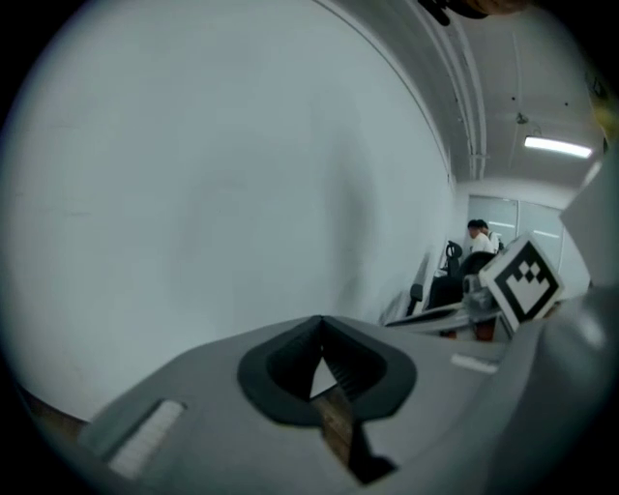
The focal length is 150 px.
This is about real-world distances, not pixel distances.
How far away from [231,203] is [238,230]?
5.7 cm

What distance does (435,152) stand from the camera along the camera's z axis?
105.3 centimetres

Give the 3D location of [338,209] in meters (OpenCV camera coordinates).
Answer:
(0.066, -0.109, 0.432)

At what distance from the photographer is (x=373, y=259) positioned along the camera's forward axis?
60.8cm

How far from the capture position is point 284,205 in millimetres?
333

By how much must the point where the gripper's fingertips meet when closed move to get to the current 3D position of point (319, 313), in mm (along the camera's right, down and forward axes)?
(4, 183, 365)

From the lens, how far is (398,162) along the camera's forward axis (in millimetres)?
616

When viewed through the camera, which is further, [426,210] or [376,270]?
[426,210]

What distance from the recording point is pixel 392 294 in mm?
834

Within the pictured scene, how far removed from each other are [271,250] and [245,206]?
0.382 ft

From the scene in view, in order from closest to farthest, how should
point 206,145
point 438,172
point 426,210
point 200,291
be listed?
point 206,145 → point 200,291 → point 426,210 → point 438,172

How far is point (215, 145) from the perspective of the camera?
8.61 inches

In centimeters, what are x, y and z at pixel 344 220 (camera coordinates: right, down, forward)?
(9.1, -7.8, 45.8)

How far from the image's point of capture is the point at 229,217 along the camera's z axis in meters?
0.267

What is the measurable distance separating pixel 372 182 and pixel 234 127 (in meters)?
0.479

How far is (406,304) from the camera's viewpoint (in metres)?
1.126

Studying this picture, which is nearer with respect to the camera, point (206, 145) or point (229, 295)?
point (206, 145)

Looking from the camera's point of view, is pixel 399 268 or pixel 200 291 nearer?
pixel 200 291

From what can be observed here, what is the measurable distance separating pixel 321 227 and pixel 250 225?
0.629 feet

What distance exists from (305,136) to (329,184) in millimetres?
144

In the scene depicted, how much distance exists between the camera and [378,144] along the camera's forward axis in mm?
501

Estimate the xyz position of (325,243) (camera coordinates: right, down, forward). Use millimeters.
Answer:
(27, -6, 427)

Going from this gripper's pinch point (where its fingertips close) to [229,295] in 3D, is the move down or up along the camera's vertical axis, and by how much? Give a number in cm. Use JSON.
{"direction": "down", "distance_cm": 6.1}

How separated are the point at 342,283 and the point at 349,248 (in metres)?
0.130

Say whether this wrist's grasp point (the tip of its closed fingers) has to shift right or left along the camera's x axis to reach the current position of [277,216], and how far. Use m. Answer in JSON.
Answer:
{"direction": "left", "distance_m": 0.098}

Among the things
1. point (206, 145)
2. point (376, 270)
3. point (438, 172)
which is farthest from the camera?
point (438, 172)

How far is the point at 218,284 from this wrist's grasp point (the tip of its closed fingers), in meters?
0.276
